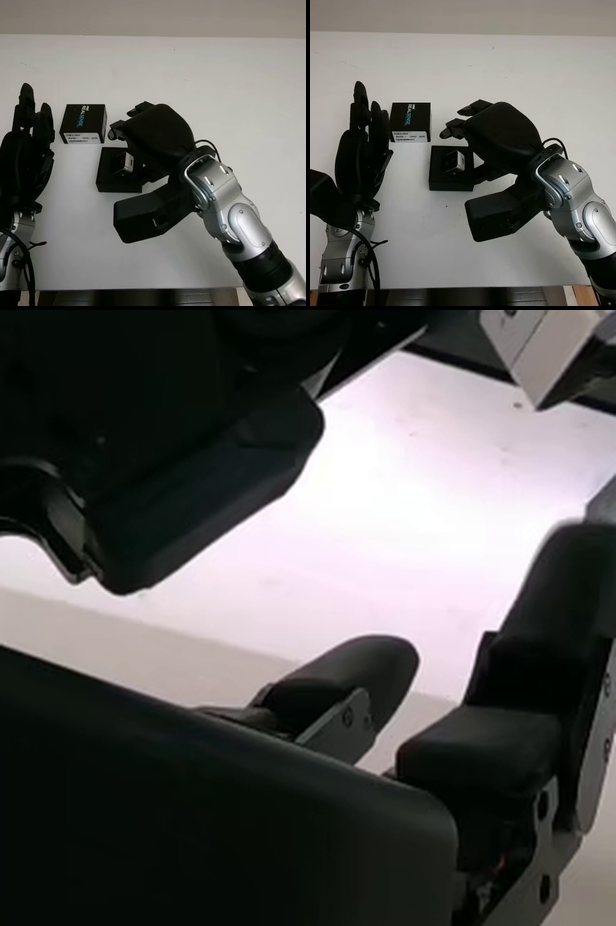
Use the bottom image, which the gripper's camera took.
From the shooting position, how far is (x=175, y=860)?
0.069m

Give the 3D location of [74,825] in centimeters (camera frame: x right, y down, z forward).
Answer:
(-1.5, 1.3, 6.4)

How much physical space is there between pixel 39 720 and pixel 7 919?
1.2 centimetres

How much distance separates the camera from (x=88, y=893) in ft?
0.211

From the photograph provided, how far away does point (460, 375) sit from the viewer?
0.271m

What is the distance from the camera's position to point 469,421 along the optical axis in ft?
0.969

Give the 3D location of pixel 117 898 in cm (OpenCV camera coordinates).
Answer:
(-1.3, 1.9, 6.6)

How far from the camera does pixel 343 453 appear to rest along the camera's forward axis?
1.119 feet

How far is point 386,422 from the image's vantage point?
12.25 inches

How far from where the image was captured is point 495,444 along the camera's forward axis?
305 millimetres

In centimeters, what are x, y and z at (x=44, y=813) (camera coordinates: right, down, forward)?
(-1.7, 1.2, 6.2)

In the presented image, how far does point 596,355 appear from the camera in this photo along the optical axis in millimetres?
162

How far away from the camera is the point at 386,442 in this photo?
1.059ft
